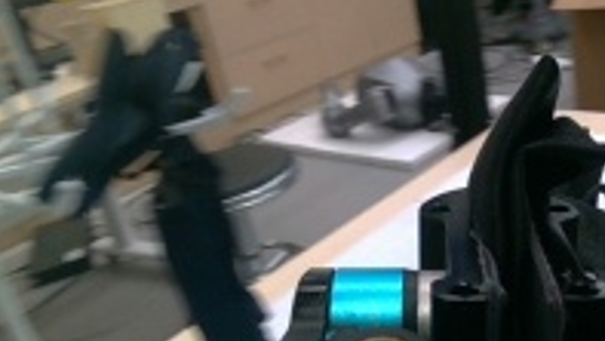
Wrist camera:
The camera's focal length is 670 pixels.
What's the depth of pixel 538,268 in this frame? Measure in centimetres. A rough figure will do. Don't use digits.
Eight centimetres
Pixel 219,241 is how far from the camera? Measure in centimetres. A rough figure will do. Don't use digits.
Twenty-two centimetres
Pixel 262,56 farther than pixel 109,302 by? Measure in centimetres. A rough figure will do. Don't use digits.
One hundred twelve centimetres
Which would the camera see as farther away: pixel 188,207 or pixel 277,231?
Pixel 277,231
